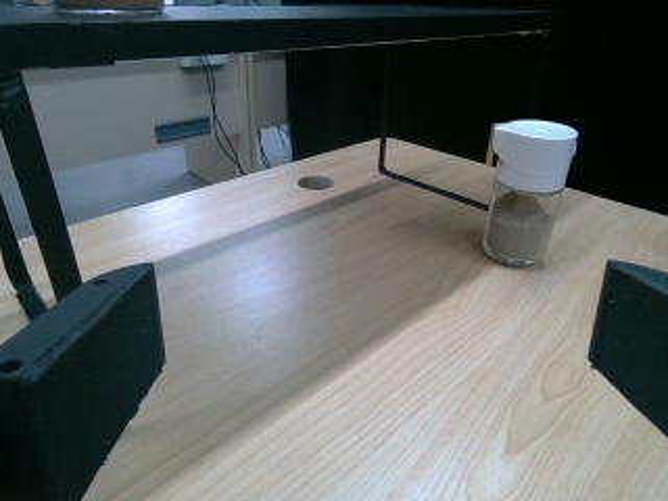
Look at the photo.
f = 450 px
depth of pixel (65, 117)
A) 232.7 cm
B) 567.8 cm
C) 363.5 cm
D) 148.9 cm
Answer: D
The greyish-brown powder at pixel (518, 224) vs pixel (641, 222): is the first one nearer the camera?
A) No
B) Yes
Answer: B
Find the distance between the jar at pixel (527, 191) and the camera.
A) 96.5 cm
B) 12.4 cm
C) 24.5 cm
D) 48.7 cm
Answer: D
Please estimate how far the jar at pixel (527, 191) lies from the greyish-brown powder at pixel (518, 224).
A) 4.0 cm
B) 1.1 cm
C) 2.1 cm
Answer: A
distance from camera to pixel (51, 460)?
A) 6.1 cm
B) 12.5 cm
Answer: A
I'm trying to figure out if pixel (585, 261) or pixel (347, 383) is closer to the camera. Which?
A) pixel (585, 261)
B) pixel (347, 383)
Answer: B
